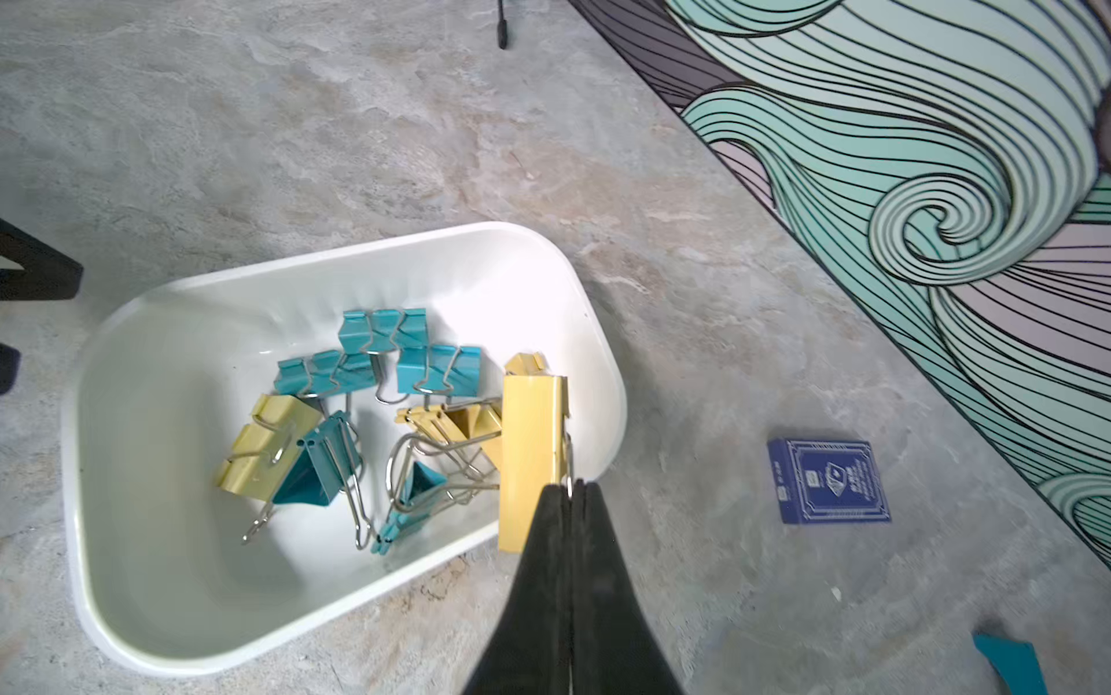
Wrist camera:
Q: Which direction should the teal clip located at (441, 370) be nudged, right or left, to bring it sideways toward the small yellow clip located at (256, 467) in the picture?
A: left
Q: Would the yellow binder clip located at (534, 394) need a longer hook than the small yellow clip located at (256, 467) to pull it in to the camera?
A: no
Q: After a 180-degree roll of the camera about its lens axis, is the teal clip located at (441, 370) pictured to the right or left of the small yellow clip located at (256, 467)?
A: left
